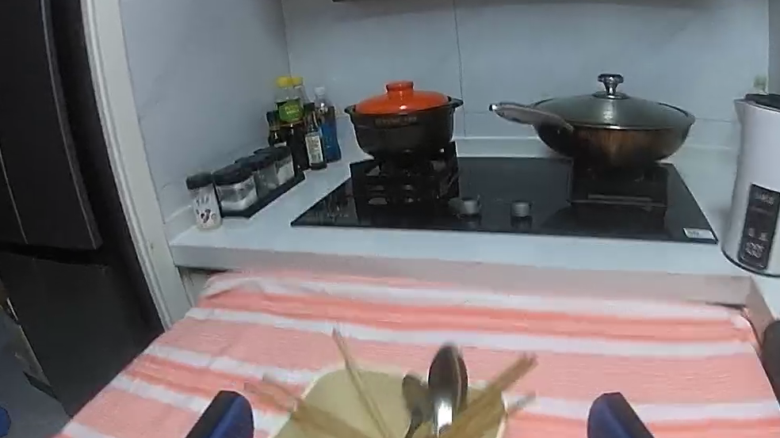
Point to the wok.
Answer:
(609, 124)
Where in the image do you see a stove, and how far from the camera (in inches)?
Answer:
(506, 203), 35.0 in
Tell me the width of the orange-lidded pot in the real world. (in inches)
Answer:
8.0 in
